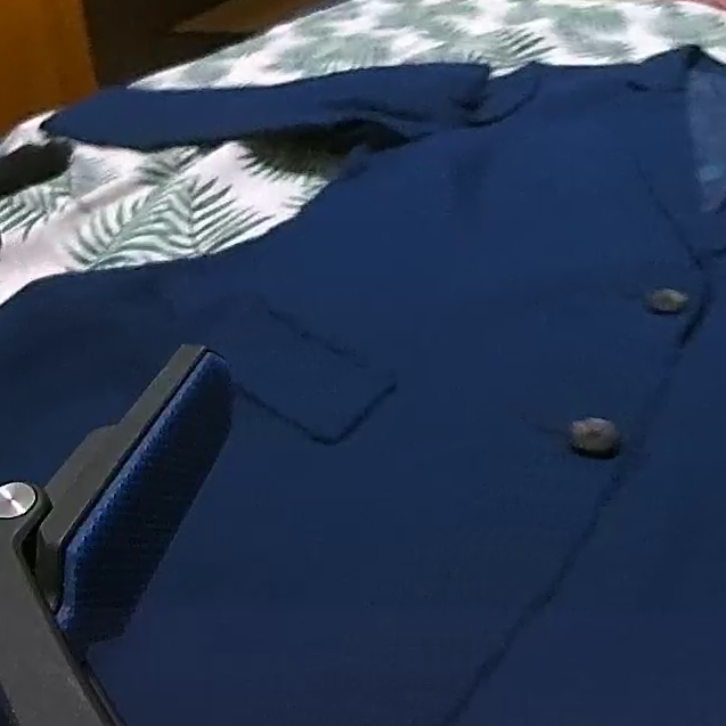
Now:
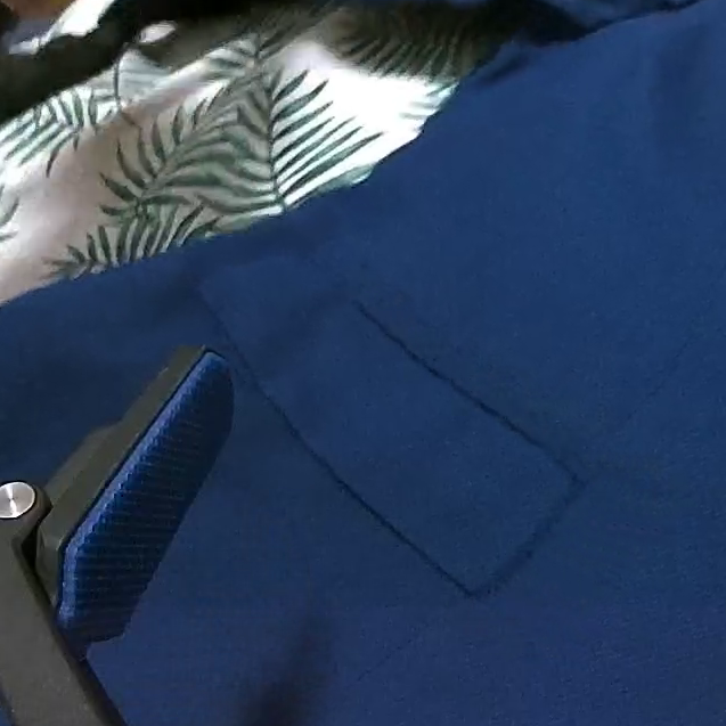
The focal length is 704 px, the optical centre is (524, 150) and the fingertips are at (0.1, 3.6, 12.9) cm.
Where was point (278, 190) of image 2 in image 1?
[200, 251]
